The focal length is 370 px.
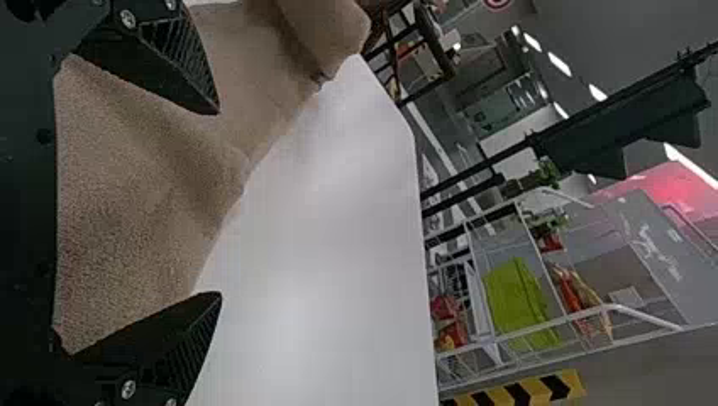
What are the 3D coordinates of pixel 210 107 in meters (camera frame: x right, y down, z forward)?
(-0.082, -0.050, 0.196)

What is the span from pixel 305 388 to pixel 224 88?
11.08 inches

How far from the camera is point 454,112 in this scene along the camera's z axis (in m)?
7.60

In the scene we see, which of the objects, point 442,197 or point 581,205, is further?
point 442,197

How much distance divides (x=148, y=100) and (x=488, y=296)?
1.58 m

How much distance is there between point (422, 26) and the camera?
1.82m

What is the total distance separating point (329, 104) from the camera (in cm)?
61.4

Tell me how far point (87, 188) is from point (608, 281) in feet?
7.90

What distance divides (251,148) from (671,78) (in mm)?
2262

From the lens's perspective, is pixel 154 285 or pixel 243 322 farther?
pixel 243 322

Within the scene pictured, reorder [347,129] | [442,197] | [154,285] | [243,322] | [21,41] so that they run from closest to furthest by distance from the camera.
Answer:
1. [21,41]
2. [154,285]
3. [243,322]
4. [347,129]
5. [442,197]

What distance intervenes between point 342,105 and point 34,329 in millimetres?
612

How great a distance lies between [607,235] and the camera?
2.10 m

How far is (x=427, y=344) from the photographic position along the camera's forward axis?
51.8 centimetres

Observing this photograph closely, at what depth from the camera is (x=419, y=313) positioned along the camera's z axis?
1.762ft

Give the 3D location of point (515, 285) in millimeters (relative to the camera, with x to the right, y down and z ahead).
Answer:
(625, 347, 1517)

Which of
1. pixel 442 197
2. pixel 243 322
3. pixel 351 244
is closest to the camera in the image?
pixel 243 322

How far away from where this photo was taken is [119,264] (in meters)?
0.21

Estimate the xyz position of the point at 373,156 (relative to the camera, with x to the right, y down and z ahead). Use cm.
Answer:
(1.6, -8.3, 68.0)

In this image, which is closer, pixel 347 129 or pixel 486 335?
pixel 347 129

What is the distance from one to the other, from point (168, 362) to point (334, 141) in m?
0.45

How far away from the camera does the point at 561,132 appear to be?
2.01 m

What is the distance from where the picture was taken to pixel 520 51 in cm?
701.6
